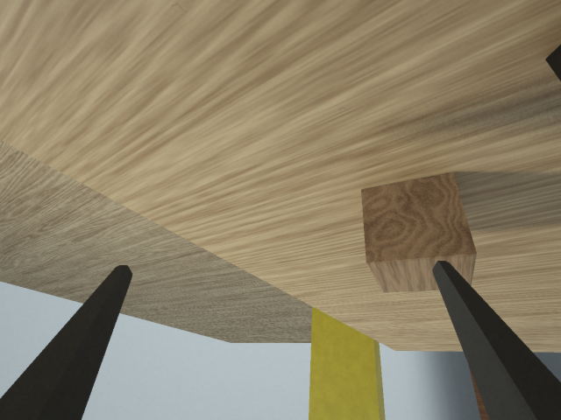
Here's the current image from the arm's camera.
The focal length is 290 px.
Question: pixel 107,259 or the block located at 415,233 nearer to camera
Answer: the block located at 415,233

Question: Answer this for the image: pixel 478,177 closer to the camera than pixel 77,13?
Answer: nope

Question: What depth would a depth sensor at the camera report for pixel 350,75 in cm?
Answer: about 10.7 cm

